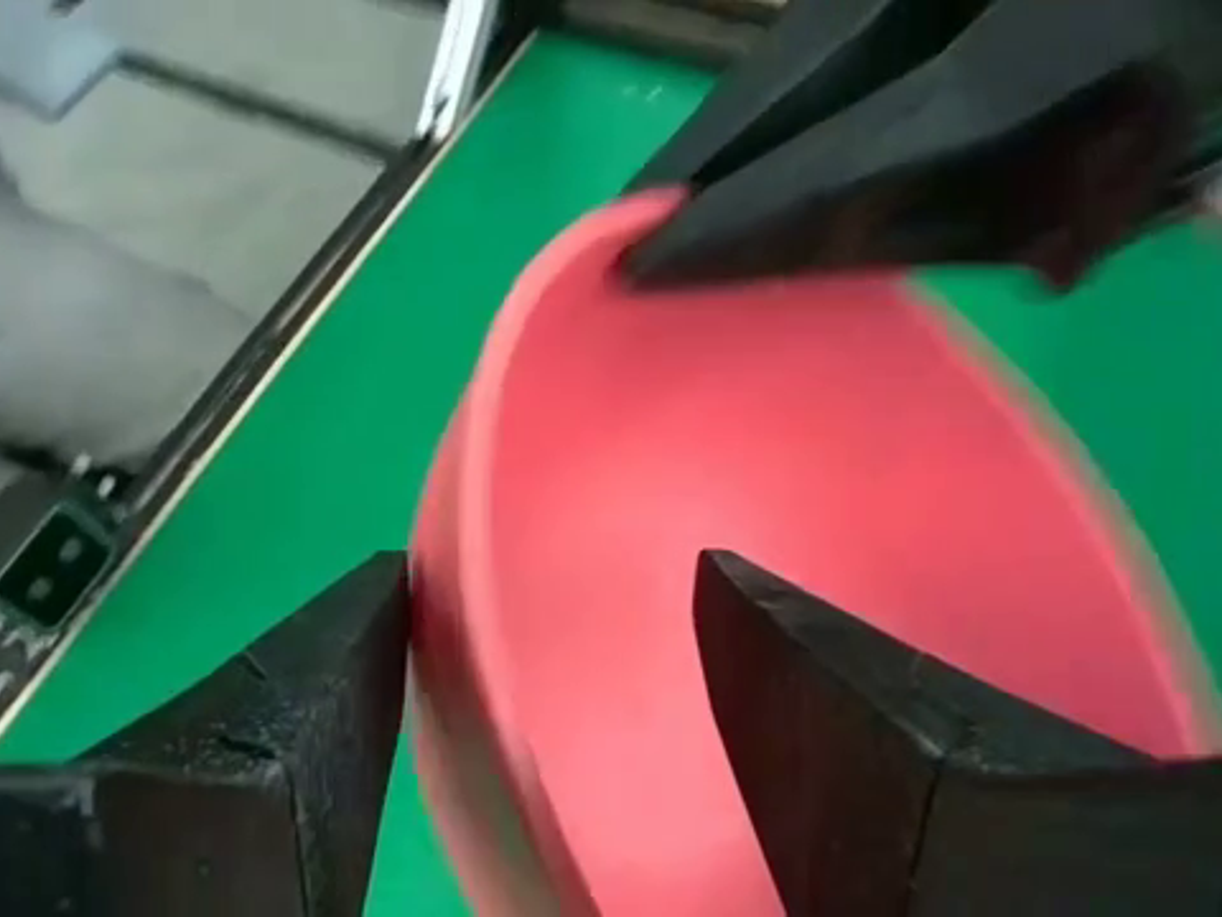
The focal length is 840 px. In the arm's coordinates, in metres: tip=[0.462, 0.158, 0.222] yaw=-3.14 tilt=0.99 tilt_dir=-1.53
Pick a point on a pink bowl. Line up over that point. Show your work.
Pink bowl: at (780, 421)
Going straight down, the gripper lands at: (564, 878)
Offset right in the image ≈ 0.047 m
Offset up in the image ≈ 0.061 m
Image right, in the arm's axes = (cos(yaw), sin(yaw)) = (cos(-3.14), sin(-3.14)) = (-1.000, -0.002)
Image up, in the arm's axes = (-sin(yaw), cos(yaw)) = (0.002, -1.000)
Move = offset right * image right + offset up * image up = 0.047 * (-1.000, -0.002) + 0.061 * (0.002, -1.000) = (-0.047, -0.061) m
New position = tip + move = (0.462, 0.158) + (-0.047, -0.061) = (0.415, 0.097) m
Distance to move = sqrt((-0.047)^2 + (-0.061)^2) = 0.077 m
Lined up before the move (within 0.02 m)? 0.077 >= 0.02, so no
